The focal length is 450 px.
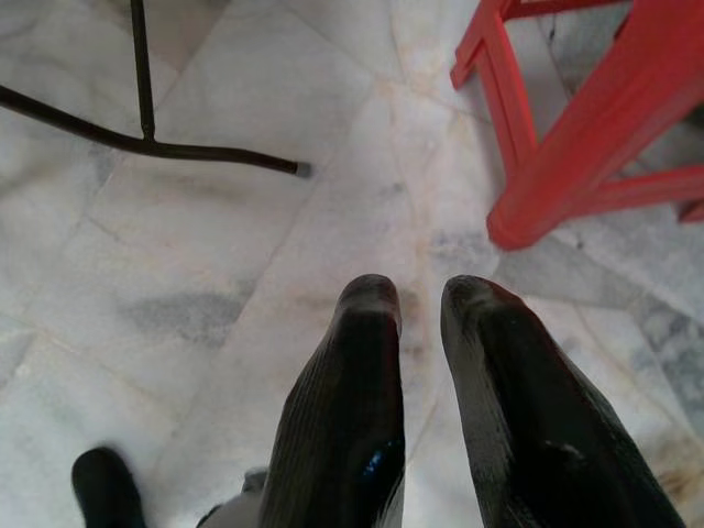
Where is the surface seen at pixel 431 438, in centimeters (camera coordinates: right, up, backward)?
(11.2, -25.8, -64.1)

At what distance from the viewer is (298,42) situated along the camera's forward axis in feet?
2.67

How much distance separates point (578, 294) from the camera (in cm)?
68.4

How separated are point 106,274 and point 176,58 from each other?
0.42 meters

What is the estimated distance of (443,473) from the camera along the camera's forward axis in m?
0.63

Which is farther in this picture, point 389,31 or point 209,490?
point 389,31

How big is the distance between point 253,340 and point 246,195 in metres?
0.24

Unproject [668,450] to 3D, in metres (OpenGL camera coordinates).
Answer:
(0.448, -0.273, -0.637)

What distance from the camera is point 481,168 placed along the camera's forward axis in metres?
0.73

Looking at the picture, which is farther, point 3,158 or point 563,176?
point 3,158

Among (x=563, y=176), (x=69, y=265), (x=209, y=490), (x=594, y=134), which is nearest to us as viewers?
(x=594, y=134)

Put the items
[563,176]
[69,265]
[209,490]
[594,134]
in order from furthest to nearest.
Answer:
[69,265], [209,490], [563,176], [594,134]

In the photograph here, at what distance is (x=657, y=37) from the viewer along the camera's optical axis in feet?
1.13

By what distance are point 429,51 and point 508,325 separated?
81.8 centimetres

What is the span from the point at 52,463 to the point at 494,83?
2.744 feet

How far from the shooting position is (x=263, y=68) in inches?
31.69

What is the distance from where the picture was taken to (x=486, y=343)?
7.0 centimetres

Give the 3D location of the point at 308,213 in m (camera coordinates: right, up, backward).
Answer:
(-0.073, 0.073, -0.721)

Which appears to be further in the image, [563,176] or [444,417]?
[444,417]

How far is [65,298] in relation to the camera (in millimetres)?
705

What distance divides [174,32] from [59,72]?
8.97 inches

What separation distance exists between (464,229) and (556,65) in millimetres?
340

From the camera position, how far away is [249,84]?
79.8cm
